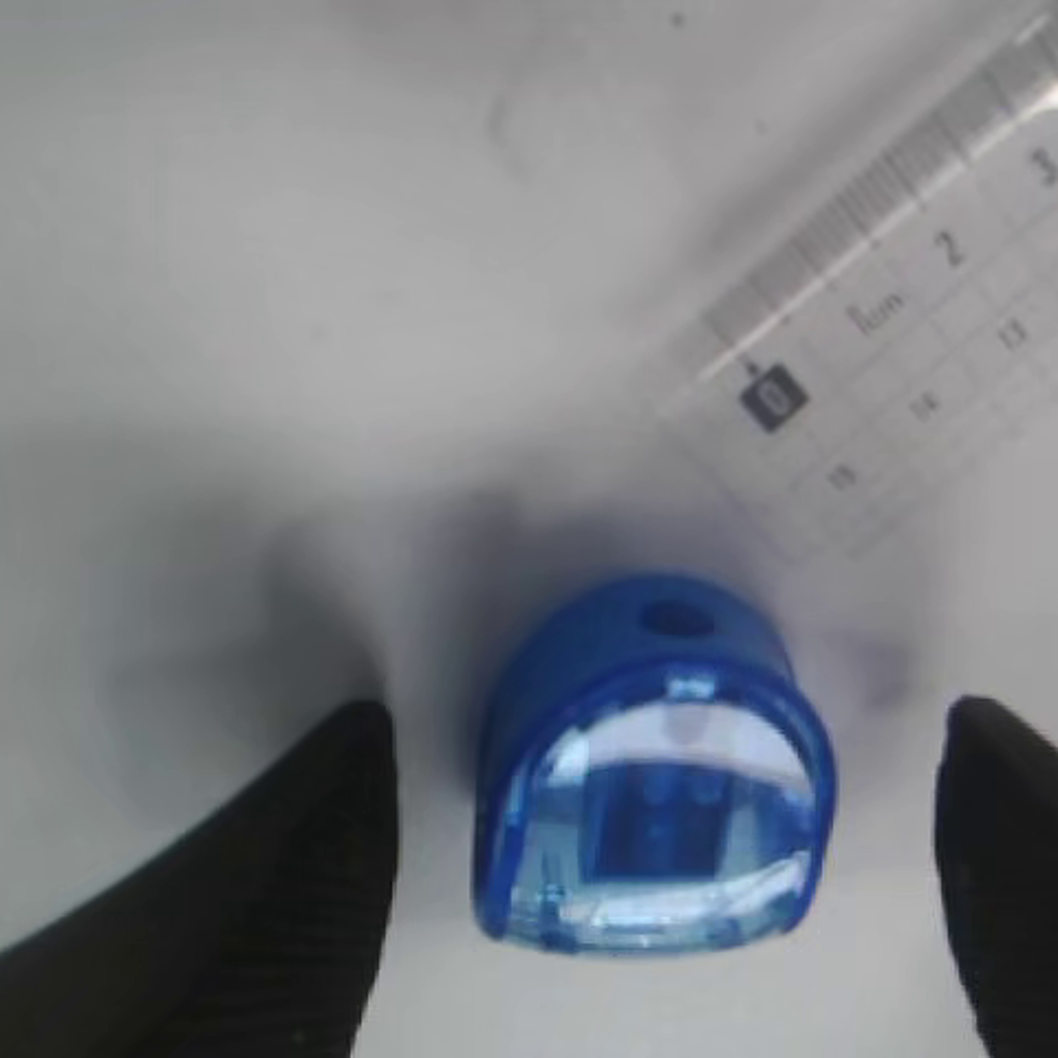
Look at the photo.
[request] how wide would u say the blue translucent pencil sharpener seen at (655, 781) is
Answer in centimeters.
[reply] approximately 3.6 centimeters
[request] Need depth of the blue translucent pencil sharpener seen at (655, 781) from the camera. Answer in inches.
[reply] approximately 4.2 inches
